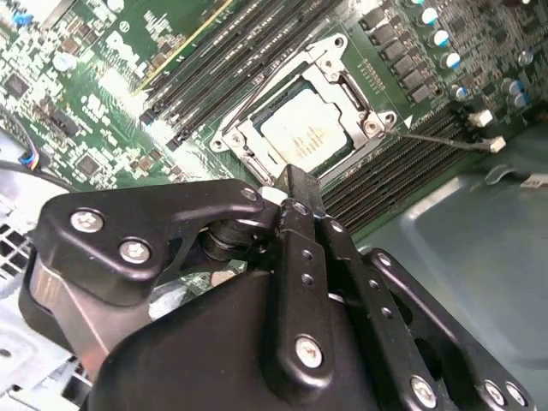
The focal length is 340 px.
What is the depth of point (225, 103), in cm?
20.6
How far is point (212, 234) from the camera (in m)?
0.114
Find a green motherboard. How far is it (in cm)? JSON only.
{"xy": [124, 89], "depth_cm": 20.4}
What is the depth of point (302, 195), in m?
0.149
